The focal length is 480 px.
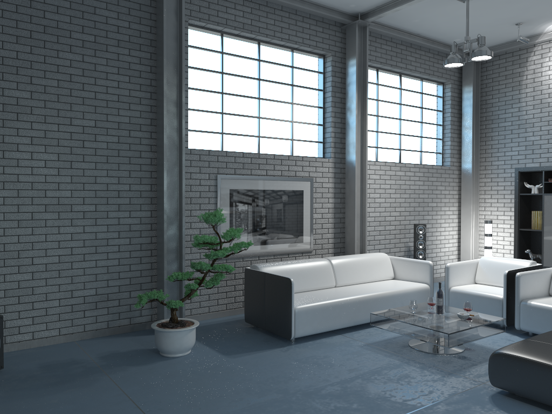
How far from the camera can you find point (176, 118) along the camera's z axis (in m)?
5.18

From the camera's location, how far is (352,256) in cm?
609

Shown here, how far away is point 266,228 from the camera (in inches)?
241

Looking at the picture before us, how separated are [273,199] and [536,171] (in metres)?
4.11

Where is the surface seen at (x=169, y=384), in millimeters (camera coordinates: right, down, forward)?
(-823, 1373, 3695)

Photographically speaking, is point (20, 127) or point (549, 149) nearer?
point (20, 127)

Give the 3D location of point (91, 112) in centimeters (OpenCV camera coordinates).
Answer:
(-188, -96, 487)

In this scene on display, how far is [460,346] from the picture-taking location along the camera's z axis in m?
4.62

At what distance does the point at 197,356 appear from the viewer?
14.3 ft

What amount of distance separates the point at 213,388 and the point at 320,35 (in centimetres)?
493

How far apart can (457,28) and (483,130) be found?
2048 millimetres

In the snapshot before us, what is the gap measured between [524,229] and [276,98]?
168 inches

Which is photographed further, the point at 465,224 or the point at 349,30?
the point at 465,224

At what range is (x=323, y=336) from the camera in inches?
196

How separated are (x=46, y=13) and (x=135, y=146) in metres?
1.50

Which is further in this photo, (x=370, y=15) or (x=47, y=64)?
(x=370, y=15)

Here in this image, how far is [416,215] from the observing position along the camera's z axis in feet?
25.9

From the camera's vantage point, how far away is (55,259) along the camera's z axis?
470cm

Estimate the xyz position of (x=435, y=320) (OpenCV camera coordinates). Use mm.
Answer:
(1493, 1063, 4480)

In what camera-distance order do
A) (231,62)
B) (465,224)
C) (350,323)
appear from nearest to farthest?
1. (350,323)
2. (231,62)
3. (465,224)

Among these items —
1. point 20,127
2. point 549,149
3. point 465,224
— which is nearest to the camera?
point 20,127

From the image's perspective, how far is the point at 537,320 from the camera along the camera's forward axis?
4857 mm

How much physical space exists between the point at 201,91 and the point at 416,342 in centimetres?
374
